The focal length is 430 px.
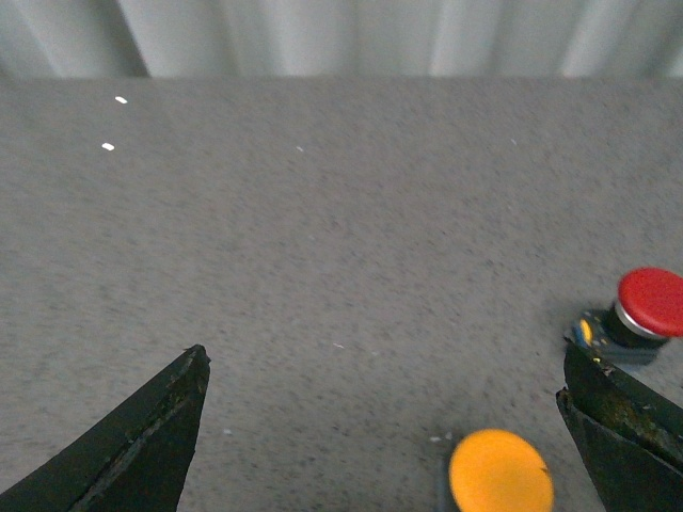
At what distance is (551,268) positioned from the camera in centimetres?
31.1

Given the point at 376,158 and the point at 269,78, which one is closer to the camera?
the point at 376,158

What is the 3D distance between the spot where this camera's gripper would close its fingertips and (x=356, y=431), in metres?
0.163

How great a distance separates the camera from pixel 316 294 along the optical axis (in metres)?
0.304

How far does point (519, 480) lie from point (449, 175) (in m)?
0.270

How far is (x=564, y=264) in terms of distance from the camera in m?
0.312

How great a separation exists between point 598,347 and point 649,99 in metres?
0.352

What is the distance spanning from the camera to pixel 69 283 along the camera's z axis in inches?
12.49

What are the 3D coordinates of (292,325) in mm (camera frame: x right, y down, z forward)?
(-33, 43, 289)

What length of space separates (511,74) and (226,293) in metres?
0.402

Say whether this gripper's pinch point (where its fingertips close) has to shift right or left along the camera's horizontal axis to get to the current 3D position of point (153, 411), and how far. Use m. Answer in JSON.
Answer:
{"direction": "left", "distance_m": 0.042}

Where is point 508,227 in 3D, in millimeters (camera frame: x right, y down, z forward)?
(133, -28, 337)

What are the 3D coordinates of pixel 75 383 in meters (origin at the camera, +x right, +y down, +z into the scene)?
(-0.169, 0.077, 0.269)

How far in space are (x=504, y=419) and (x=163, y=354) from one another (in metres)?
0.216

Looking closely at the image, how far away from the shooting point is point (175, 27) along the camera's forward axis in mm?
447

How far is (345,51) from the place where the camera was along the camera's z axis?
469 millimetres

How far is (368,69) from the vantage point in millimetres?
490

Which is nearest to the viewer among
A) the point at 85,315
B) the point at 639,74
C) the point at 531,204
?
the point at 85,315

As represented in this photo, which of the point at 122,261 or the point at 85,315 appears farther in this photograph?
the point at 122,261

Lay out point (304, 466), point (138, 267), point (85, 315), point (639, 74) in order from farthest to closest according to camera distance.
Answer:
point (639, 74), point (138, 267), point (85, 315), point (304, 466)

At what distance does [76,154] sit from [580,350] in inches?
18.26

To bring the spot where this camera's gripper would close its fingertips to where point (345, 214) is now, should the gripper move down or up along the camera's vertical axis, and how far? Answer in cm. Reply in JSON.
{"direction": "up", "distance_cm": 6.0}

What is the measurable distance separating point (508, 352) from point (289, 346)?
14.1 centimetres

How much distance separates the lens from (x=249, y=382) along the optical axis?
26.6cm

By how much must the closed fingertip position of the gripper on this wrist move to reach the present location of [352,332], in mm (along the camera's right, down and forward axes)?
(-1, 25, 183)

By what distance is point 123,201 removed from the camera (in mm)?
370
